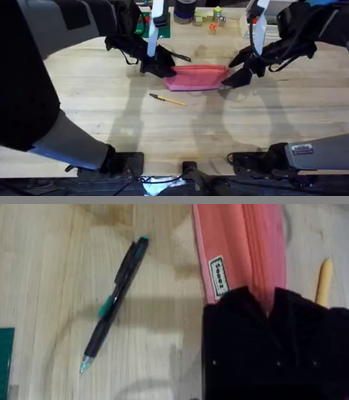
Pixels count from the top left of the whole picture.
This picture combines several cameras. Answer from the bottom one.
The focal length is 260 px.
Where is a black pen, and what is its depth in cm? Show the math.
Pixel: (114, 304)
Opposite edges: (79, 372), (144, 236)
Size in pixels = sqrt((144 - 79)**2 + (372 - 236)**2) = 151 px
True size ~ 14.7 cm
Depth = focal length * true size / size in pixels = 260 * 14.7 / 151 = 25.3 cm
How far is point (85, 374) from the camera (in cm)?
24.9
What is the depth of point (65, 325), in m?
0.26
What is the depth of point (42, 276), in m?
0.27
